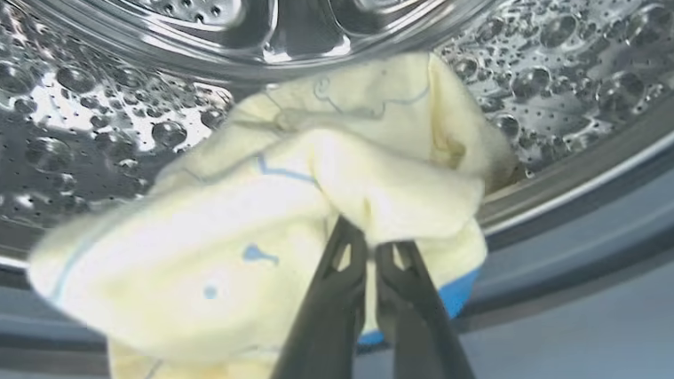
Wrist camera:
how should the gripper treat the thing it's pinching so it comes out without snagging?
grip firmly, pull out slowly
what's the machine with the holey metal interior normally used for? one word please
laundry
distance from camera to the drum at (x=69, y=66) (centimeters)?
30.5
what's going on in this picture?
a dark two-fingered gripper is holding a pale yellow cloth with blue markings at the opening of a shiny metal washer or dryer drum.
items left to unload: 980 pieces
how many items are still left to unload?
there are 980 pieces left to unload.
